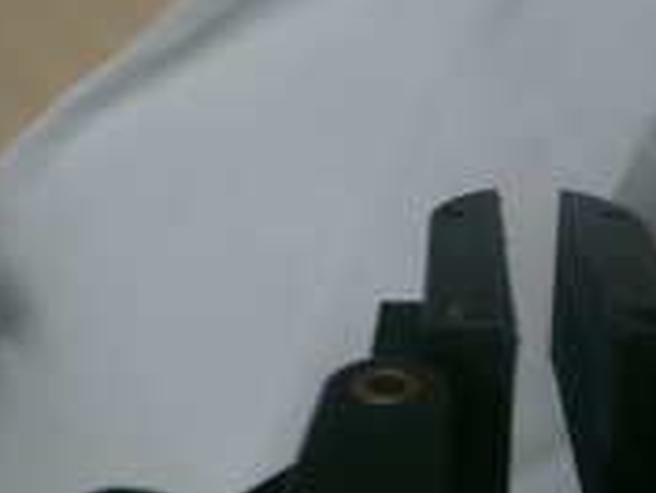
<question>Is the spot at pixel x=9, y=316 nearer the camera than the spot at pixel x=498, y=350 is? Yes or no?</question>
<answer>no</answer>
<question>Could you estimate how far the spot at pixel x=194, y=179 is from the camera (centimeters)? Number only.</question>
<answer>20.8</answer>
<question>Checking: how far is the spot at pixel x=146, y=157 from my camera right now (centimeters)? Number only.</question>
<answer>21.4</answer>
<question>What is the Euclidean distance between the spot at pixel x=57, y=90 and the spot at pixel x=168, y=90 (centimeters)? Number only.</question>
<answer>3.4</answer>
<question>What's the distance from my viewpoint to the spot at pixel x=57, y=90 (centimeters)? Number only.</question>
<answer>23.0</answer>
<question>Along the viewing direction, how far away is the spot at pixel x=146, y=53 (centimeters)? Number only.</question>
<answer>22.3</answer>
<question>Estimate how far from the lens the spot at pixel x=168, y=90 is. [centimeters] Number only.</question>
<answer>21.7</answer>
